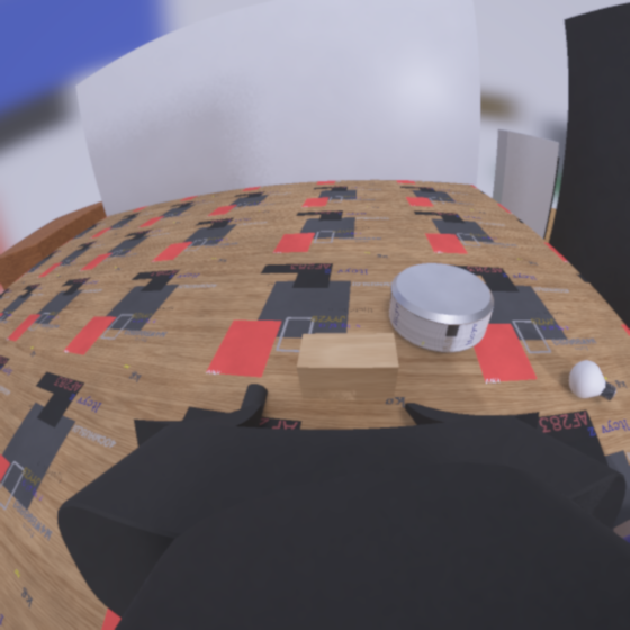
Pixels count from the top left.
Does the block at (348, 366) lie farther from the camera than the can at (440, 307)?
no
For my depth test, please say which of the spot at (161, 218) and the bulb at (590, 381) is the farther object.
the spot at (161, 218)
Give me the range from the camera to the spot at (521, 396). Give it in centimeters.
16.3 cm
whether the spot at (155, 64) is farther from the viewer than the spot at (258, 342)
yes
